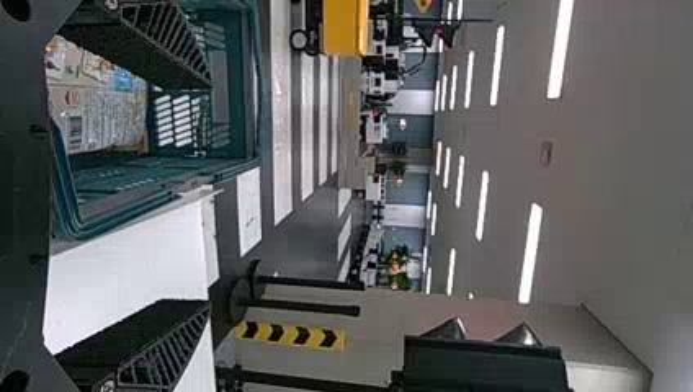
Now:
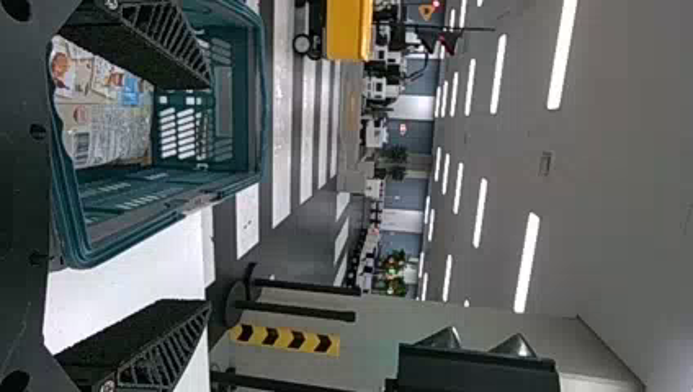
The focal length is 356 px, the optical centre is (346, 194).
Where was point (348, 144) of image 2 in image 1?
[348, 140]
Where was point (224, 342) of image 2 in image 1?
[230, 339]
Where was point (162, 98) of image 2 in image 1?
[158, 87]
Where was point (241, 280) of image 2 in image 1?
[244, 277]
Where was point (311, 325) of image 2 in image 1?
[315, 321]
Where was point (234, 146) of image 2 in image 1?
[231, 132]
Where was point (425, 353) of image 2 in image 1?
[432, 345]
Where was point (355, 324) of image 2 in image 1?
[360, 318]
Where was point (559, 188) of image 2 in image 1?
[561, 178]
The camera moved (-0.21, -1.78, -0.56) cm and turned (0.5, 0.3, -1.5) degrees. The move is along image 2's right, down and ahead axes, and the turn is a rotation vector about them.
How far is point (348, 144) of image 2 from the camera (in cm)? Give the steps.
In image 1: (348, 140)
Lens distortion: small
With the camera's turn undone = (348, 140) rotated by (-0.5, -0.3, 1.5) degrees = (348, 143)
Shift in y = 143 − 144 = -1 px, too small to triangulate
Depth by eye ≈ 703.4 cm
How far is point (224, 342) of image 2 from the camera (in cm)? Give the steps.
In image 1: (230, 339)
Lens distortion: small
With the camera's turn undone = (230, 339) rotated by (-0.5, -0.3, 1.5) degrees = (224, 340)
Shift in y = 340 − 342 = -2 px, too small to triangulate
Depth by eye ≈ 244.3 cm
